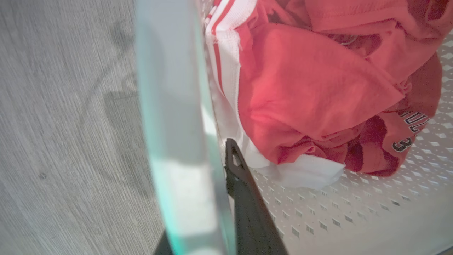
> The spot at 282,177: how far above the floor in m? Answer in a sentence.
Its height is 0.104m.
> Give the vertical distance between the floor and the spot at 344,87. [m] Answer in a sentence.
It's 0.126m up.
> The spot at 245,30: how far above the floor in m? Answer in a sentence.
Its height is 0.114m.
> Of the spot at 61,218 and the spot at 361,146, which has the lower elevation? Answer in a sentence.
It's the spot at 61,218.
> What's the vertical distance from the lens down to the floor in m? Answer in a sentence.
The camera is at 0.239m.
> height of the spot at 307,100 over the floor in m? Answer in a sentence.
Its height is 0.121m.
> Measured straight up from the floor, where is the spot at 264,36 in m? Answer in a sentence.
It's 0.116m up.
